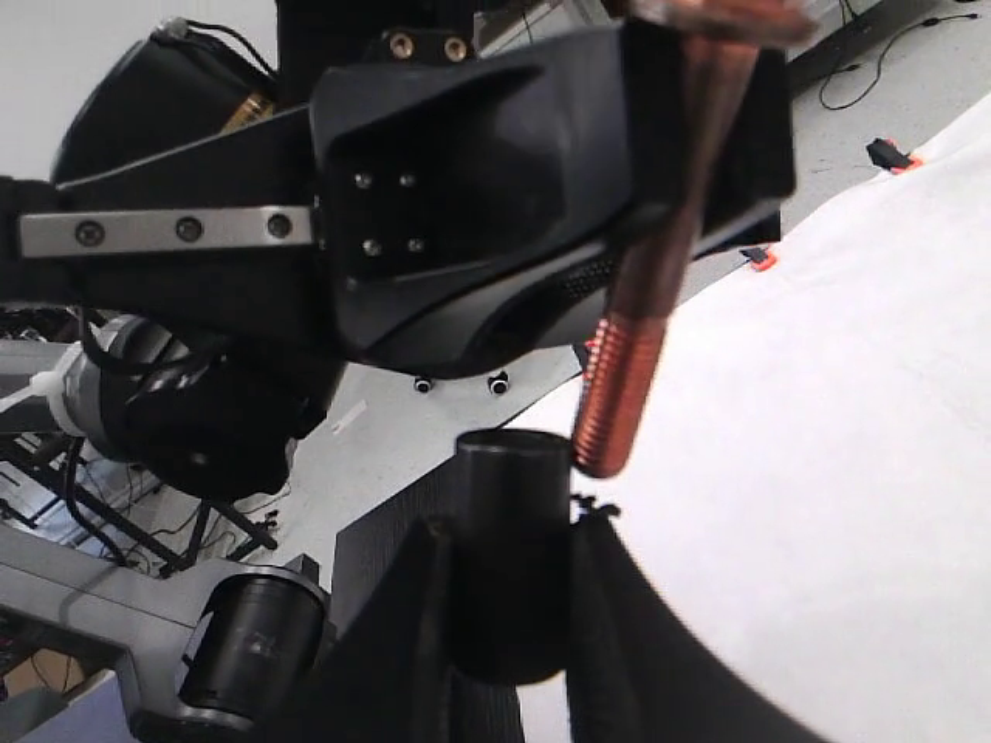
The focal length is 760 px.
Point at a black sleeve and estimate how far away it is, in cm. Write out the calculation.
Pixel: (508, 575)
Edges: (503, 684), (509, 429)
Span in pixels = sqrt((509 - 503)^2 + (684 - 429)^2) = 255 px
Physical span ≈ 3.4 cm
Depth = focal length * physical span / span in pixels = 760 * 3.4 / 255 = 10.1 cm
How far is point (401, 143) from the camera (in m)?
0.131
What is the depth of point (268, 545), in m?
2.260
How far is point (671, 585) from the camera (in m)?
0.458
